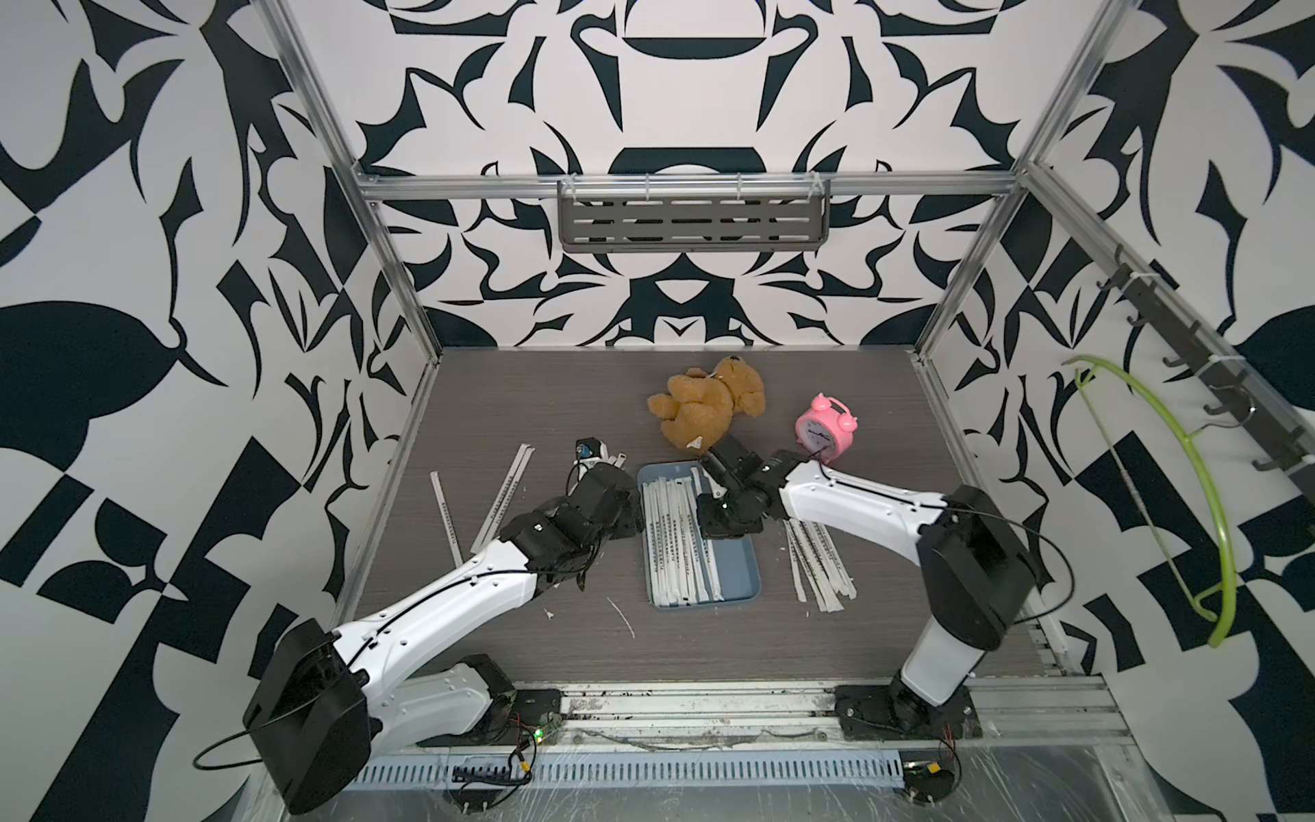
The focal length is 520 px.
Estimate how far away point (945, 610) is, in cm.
49.2
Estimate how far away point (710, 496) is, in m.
0.81
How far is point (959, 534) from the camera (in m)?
0.53
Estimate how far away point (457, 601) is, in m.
0.49
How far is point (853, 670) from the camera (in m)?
0.80
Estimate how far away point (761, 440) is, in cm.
106.0
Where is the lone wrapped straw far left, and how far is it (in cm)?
(436, 482), 100.2 cm
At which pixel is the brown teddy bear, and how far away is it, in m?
(697, 407), 0.976 m
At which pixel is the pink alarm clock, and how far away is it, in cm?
(825, 432), 99.3 cm
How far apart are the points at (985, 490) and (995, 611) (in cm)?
69.6
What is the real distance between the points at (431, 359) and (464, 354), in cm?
9.1
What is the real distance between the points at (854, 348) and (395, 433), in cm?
109.2
